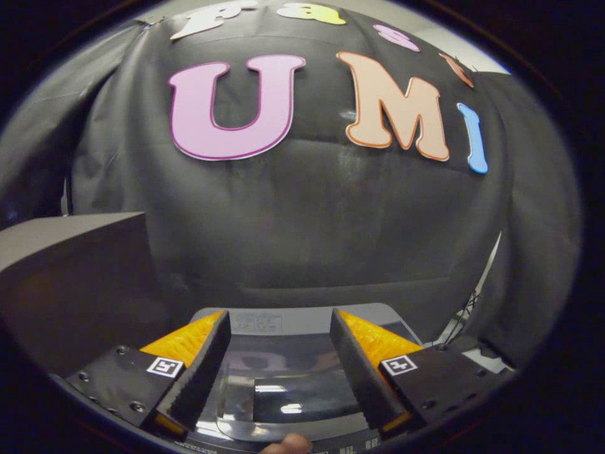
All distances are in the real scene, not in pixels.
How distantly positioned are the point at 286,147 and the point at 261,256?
0.872 feet

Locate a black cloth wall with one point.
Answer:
[318, 221]

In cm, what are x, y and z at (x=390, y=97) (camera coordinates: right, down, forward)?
(20.2, -32.9, 33.8)

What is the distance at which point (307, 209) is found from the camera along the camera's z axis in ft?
1.357

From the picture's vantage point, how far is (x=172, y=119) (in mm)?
325

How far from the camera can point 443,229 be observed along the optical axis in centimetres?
47.6

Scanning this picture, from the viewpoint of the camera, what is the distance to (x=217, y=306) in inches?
18.12

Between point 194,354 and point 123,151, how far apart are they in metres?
0.533

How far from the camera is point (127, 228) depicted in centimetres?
16.6

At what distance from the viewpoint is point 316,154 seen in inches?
14.87

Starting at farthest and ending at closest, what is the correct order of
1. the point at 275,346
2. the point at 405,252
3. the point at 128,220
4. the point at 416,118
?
the point at 405,252, the point at 416,118, the point at 275,346, the point at 128,220

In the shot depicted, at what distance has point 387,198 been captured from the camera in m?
0.424

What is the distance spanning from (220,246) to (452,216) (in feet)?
2.001

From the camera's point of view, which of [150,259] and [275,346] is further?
[275,346]

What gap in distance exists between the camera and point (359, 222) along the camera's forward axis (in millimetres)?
435

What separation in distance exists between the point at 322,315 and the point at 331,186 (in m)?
0.278

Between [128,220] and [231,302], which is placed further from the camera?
[231,302]

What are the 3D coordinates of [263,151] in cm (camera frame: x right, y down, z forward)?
(-7.3, -16.6, 36.6)

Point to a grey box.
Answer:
(66, 277)

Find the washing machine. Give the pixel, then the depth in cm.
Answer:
(280, 318), 30.5 cm
